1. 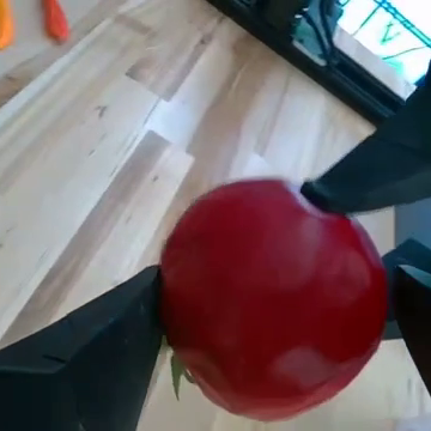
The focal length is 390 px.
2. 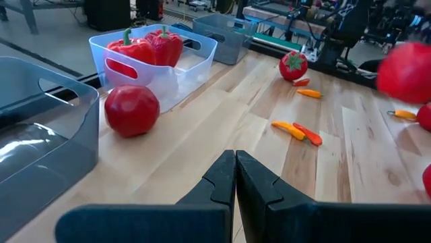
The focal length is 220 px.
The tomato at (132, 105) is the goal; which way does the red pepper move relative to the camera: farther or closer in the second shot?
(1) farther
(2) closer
2

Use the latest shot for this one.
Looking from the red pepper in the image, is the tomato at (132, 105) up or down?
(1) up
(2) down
2

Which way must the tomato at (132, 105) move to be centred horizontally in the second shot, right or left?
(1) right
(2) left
1

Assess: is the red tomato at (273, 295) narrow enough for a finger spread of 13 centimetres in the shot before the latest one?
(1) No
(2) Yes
2

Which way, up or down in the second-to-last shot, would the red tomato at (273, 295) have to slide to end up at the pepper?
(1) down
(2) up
2

